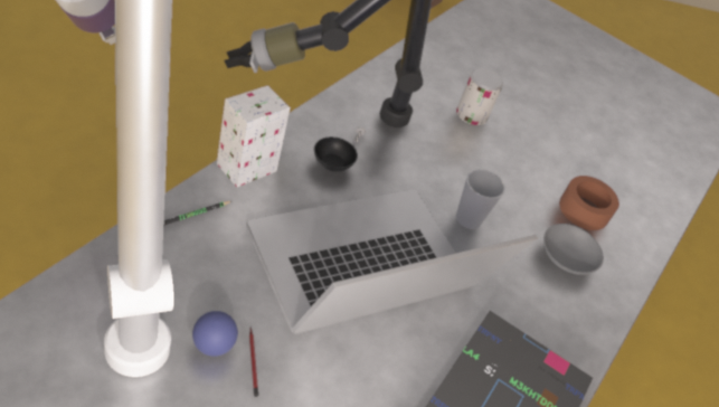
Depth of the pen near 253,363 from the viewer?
roughly 1.15 metres

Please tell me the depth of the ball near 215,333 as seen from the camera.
roughly 1.11 metres

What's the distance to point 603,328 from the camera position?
roughly 1.36 metres

